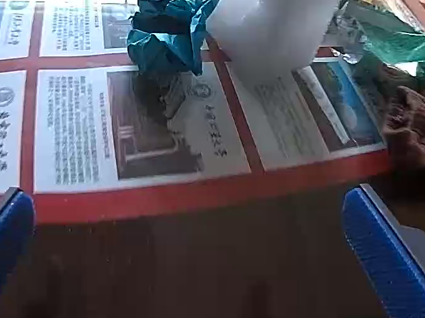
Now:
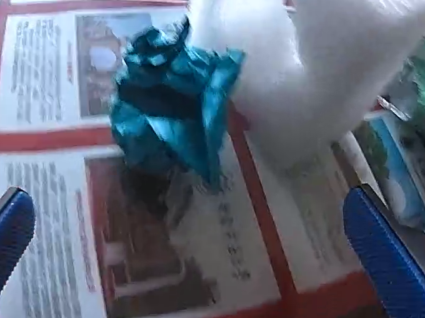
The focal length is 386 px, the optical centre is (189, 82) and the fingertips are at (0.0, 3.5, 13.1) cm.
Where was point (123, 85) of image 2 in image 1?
[136, 17]
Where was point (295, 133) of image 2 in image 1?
[260, 58]
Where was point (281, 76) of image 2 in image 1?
[247, 17]
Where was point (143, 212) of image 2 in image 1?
[148, 108]
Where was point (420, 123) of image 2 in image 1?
[369, 66]
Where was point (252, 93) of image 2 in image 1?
[229, 32]
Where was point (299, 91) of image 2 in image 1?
[259, 25]
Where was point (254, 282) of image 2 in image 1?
[230, 158]
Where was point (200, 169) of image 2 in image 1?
[189, 64]
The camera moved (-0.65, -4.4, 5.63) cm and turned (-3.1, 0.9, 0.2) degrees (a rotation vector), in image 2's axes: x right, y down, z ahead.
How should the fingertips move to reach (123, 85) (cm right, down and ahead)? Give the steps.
In image 1: (136, 17)
Lens distortion: small
Without the rotation = (136, 17) rotated by (3.1, -0.9, -0.2) degrees = (129, -5)
Parallax in y = -5 - 85 = -90 px
Pixels from centre = -5 - 82 = -87 px
Depth = (focal length * move down - pixels from centre * move ahead) / parallax = (386 * (-4.4) - (-87) * 5.63) / (-90) = (-1698.4 - (-489.81)) / (-90) = -1208.59 / (-90) = 13.4 cm
Right of the camera = (x - centre x) * depth / focal length = (123 - 189) * 13.4 / 386 = -2.3 cm
Down from the camera = (y - centre y) * depth / focal length = (85 - 82) * 13.4 / 386 = 0.1 cm
Offset = (right, down, depth) - fingertips = (-2.3, 0.1, 13.4) - (0.0, 3.5, 13.1) = (-2.3, -3.4, 0.3) cm
Between the fingers? no
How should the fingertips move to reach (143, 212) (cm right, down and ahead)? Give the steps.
In image 1: (148, 108)
Lens distortion: small
Without the rotation = (148, 108) rotated by (3.1, -0.9, -0.2) degrees = (142, 87)
Parallax in y = 87 - 212 = -125 px
Pixels from centre = 87 - 82 = 5 px
Depth = (focal length * move down - pixels from centre * move ahead) / parallax = (386 * (-4.4) - 5 * 5.63) / (-125) = (-1698.4 - 28.15) / (-125) = -1726.55 / (-125) = 13.8 cm
Right of the camera ~ -1.7 cm
Down from the camera ~ 4.9 cm
Offset = (right, down, depth) - fingertips = (-1.7, 4.9, 13.8) - (0.0, 3.5, 13.1) = (-1.7, 1.4, 0.7) cm
Between the fingers? maybe
